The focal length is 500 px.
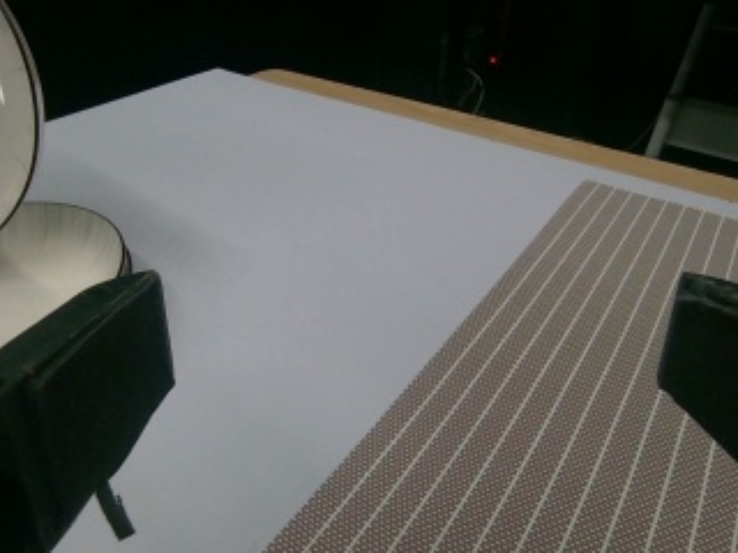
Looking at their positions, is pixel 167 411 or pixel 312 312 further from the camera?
pixel 312 312

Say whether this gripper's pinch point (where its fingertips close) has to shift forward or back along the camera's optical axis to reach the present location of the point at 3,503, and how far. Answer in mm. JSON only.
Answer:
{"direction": "back", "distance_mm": 54}

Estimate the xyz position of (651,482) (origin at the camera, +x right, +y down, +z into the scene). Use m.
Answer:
(0.116, 0.084, 0.203)

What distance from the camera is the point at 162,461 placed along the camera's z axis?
0.214 m

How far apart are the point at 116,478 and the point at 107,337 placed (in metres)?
0.171

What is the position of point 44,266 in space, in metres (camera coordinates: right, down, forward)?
(-0.200, -0.006, 0.309)

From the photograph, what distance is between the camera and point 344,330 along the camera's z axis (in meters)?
0.276

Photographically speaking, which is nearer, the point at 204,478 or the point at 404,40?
the point at 204,478

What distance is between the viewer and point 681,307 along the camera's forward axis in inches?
2.92

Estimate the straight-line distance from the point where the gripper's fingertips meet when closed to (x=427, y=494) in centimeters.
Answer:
12.1

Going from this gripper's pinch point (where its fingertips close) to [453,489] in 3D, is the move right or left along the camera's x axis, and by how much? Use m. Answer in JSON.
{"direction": "right", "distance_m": 0.024}

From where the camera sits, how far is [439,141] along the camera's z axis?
0.473 meters

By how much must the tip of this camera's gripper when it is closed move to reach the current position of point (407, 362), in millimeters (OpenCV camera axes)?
(10, 38, 145)

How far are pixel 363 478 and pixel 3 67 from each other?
27.4 cm

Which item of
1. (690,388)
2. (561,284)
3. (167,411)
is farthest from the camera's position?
(561,284)

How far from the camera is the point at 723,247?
32.9cm

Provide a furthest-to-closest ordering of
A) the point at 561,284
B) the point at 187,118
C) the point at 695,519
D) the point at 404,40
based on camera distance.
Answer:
1. the point at 404,40
2. the point at 187,118
3. the point at 561,284
4. the point at 695,519

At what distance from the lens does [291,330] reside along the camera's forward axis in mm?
276

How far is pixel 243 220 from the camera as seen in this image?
1.204ft

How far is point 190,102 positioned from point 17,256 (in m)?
0.310

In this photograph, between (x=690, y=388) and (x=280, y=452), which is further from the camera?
(x=280, y=452)

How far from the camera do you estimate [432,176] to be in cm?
41.7

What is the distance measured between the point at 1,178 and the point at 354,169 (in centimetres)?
24.8

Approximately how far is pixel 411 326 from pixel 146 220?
8.68 inches

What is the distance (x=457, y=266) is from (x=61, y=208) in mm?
249

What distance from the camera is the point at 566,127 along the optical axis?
167.0 cm

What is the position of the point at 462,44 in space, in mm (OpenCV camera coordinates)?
(346, -857, 1843)
